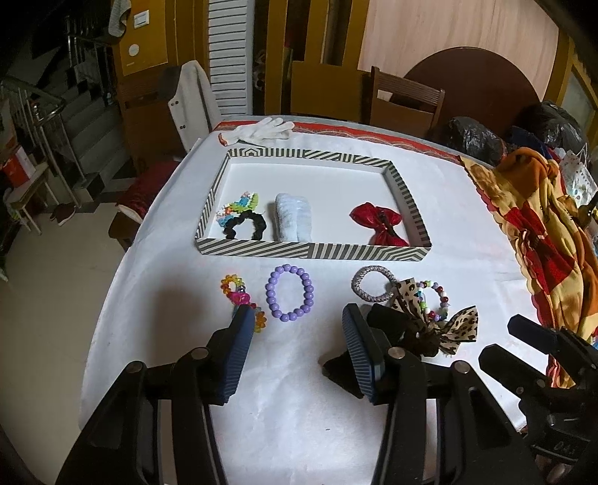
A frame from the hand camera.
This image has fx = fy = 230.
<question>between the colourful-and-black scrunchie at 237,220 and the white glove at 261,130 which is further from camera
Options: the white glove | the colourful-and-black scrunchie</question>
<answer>the white glove</answer>
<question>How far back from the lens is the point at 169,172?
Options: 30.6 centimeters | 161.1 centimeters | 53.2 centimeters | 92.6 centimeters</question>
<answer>92.6 centimeters</answer>
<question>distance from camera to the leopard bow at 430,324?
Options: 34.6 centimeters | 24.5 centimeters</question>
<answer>24.5 centimeters</answer>
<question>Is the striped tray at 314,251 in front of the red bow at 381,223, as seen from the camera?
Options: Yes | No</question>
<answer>Yes</answer>
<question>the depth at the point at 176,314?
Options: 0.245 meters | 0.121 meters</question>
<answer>0.245 meters</answer>
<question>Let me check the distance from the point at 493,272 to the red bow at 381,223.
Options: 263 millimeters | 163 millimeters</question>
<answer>263 millimeters</answer>
